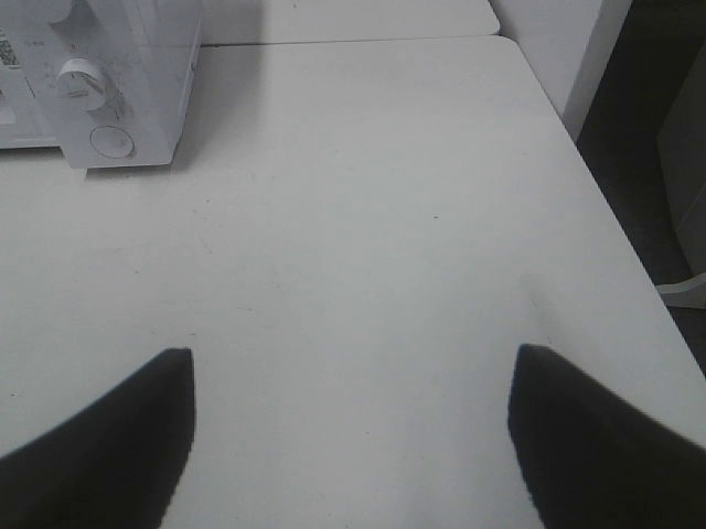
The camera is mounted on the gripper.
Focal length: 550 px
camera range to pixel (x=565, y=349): 40.5 cm
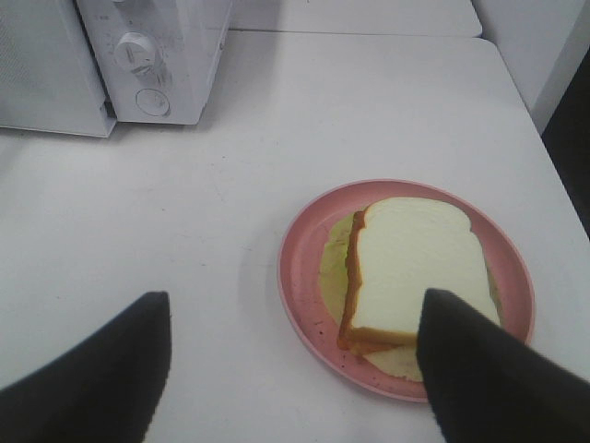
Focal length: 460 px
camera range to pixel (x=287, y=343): 37.3 cm
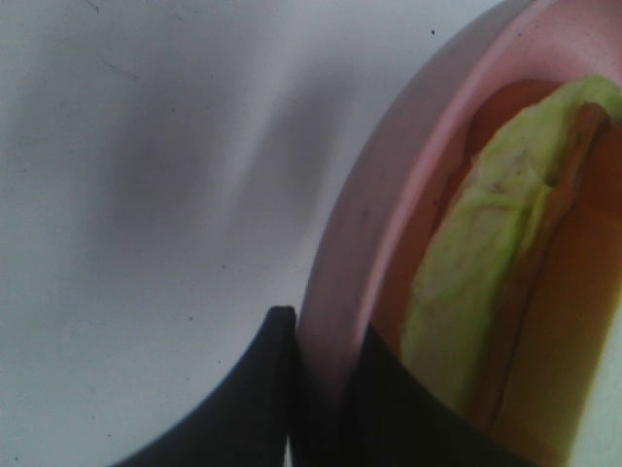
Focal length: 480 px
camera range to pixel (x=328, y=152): 25.4 cm
